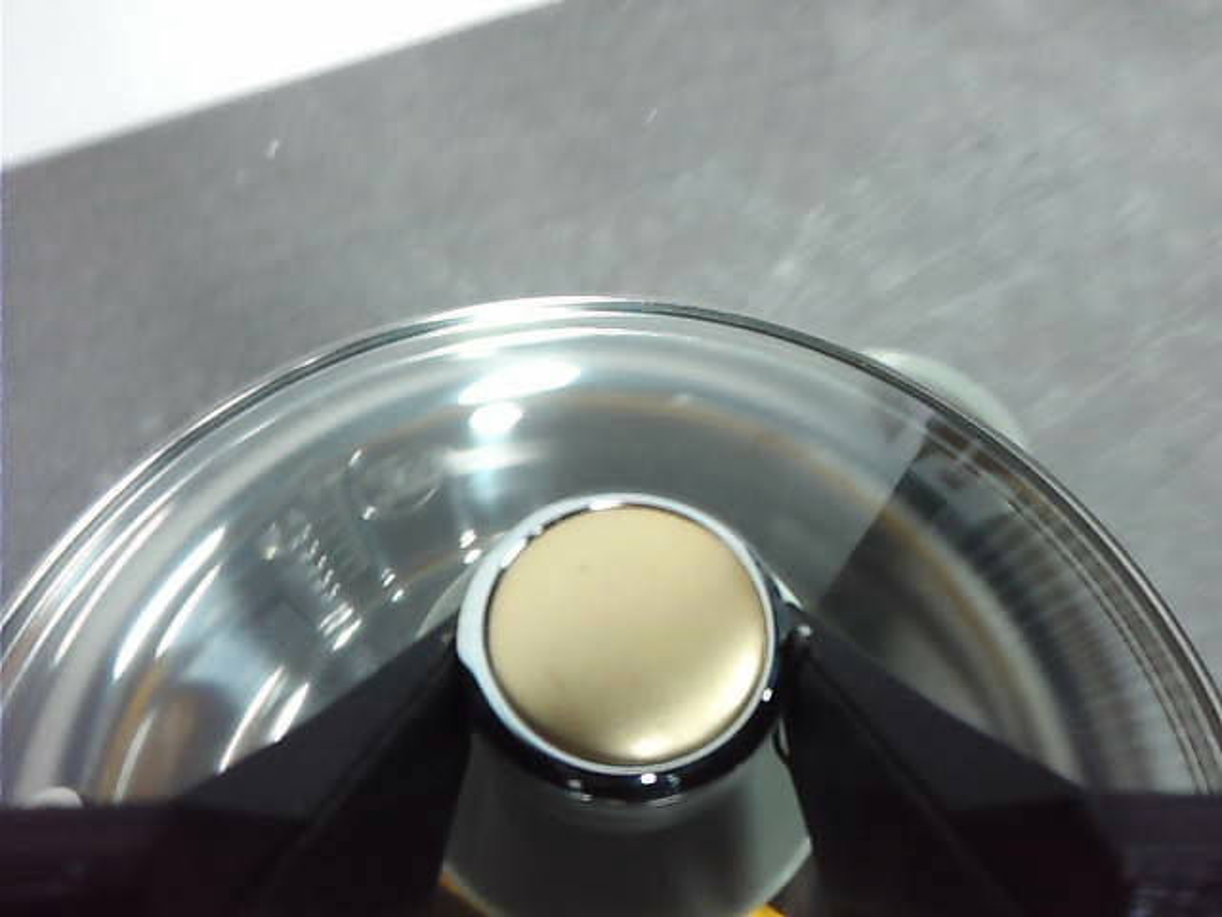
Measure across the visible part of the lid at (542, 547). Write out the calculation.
Physical size ≈ 22.6 cm
Opposite edges: (52, 552), (1114, 543)
Apparent size = √((1114 - 52)² + (552 - 543)²) = 1062 px
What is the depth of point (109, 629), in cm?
18.6
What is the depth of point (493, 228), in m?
0.459
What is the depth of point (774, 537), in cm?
22.6
